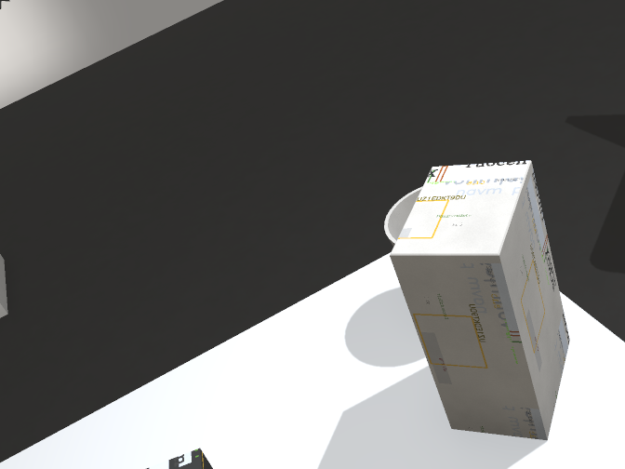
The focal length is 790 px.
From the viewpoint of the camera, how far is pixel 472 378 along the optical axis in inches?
19.96

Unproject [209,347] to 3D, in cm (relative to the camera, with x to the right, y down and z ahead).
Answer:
(-27.8, 30.5, 212.5)

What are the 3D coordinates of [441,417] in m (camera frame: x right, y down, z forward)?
(0.091, 0.129, 0.562)

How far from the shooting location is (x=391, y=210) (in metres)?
0.638

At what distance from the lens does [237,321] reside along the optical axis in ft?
7.138

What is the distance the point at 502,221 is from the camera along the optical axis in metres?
0.455

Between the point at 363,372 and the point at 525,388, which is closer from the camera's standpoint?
the point at 525,388

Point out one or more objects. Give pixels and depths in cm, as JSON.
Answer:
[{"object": "box", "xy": [485, 297], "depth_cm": 45.7}]

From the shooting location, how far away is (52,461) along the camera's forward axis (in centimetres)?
65.9

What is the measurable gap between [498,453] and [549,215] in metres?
1.663

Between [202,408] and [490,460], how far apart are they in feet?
0.802

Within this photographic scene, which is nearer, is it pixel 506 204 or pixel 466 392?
pixel 506 204

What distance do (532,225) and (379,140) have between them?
7.393ft

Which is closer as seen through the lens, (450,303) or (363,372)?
(450,303)

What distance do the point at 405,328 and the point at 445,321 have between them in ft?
0.542

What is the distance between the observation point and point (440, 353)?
0.504 m

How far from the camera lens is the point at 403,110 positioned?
2.839m

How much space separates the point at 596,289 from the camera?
1.829m
